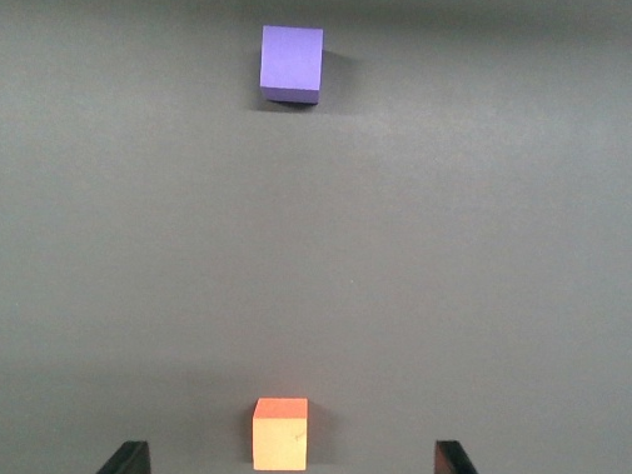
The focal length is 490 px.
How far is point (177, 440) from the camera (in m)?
0.605
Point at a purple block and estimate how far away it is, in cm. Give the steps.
Position in the image: (290, 48)
Endpoints: (262, 63), (321, 66)
Apparent span = sqrt((321 - 262)**2 + (66 - 63)**2) = 59 px
True span ~ 5.9 cm
Depth = focal length * true span / apparent span = 490 * 5.9 / 59 = 49.0 cm
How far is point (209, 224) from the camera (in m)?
0.567
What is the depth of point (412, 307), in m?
0.582
